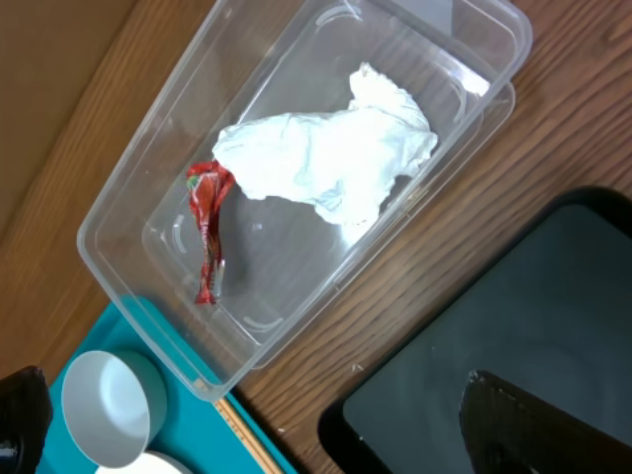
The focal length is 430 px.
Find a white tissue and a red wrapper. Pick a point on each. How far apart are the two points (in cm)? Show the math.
White tissue: at (323, 160), depth: about 33.7 cm
Red wrapper: at (208, 176), depth: about 39.8 cm
Difference in the image plane: about 9.7 cm
Depth difference = 39.8 - 33.7 = 6.1 cm
Total distance = sqrt(difference in the image plane^2 + depth difference^2) = sqrt(9.7^2 + 6.1^2) = 11.5 cm
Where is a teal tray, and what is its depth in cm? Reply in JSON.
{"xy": [196, 438], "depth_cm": 44.4}
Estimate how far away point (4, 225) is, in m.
0.568
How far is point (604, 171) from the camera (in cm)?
28.9
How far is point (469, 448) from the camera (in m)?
0.092
